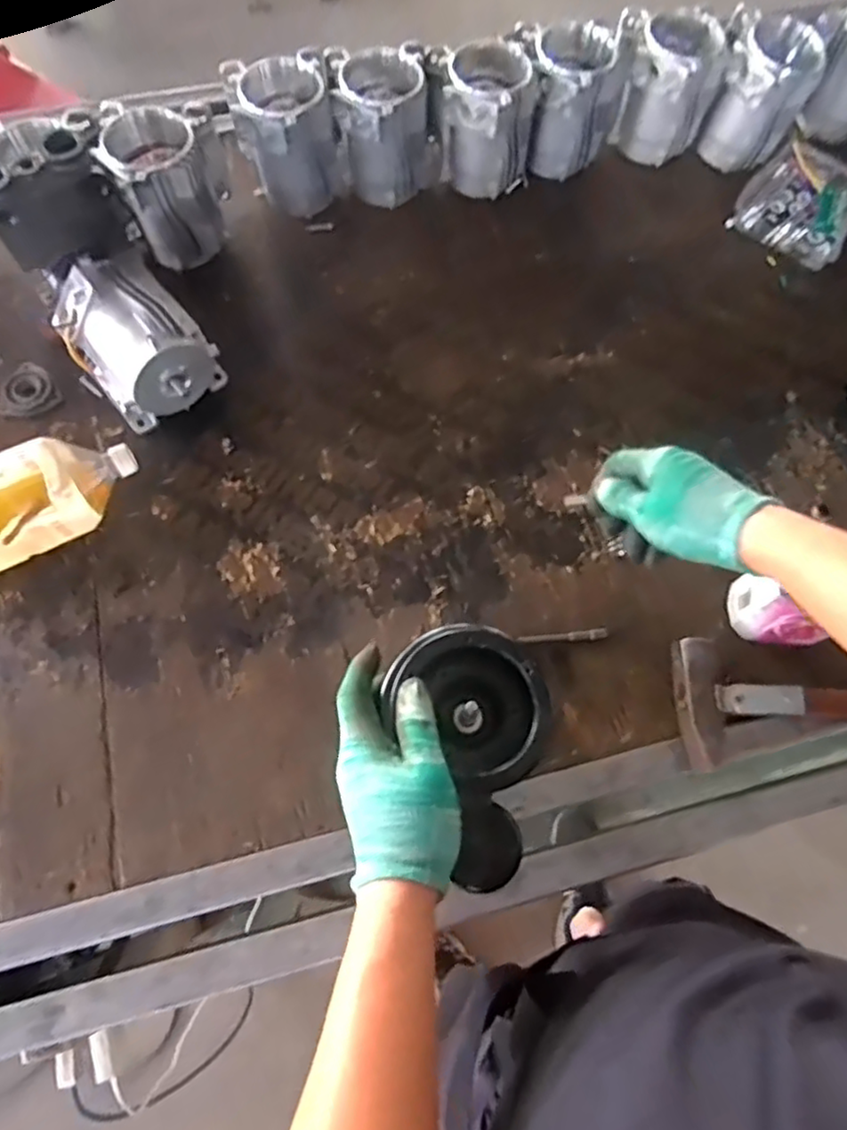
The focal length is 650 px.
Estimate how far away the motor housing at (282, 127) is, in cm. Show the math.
Edges: (270, 56), (310, 220)
Physical span ≈ 20.8 cm
Apparent span = √((310 - 270)² + (220 - 56)²) = 169 px
Distance = focal length · physical span / apparent span = 650 · 20.8 / 169 = 80.0 cm
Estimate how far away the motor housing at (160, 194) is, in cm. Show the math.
Edges: (161, 105), (162, 266)
Physical span ≈ 18.8 cm
Apparent span = √((162 - 161)² + (266 - 105)²) = 161 px
Distance = focal length · physical span / apparent span = 650 · 18.8 / 161 = 75.9 cm
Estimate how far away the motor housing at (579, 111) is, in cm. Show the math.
Edges: (571, 20), (564, 180)
Physical span ≈ 20.9 cm
Apparent span = √((571 - 564)² + (180 - 20)²) = 160 px
Distance = focal length · physical span / apparent span = 650 · 20.9 / 160 = 84.9 cm
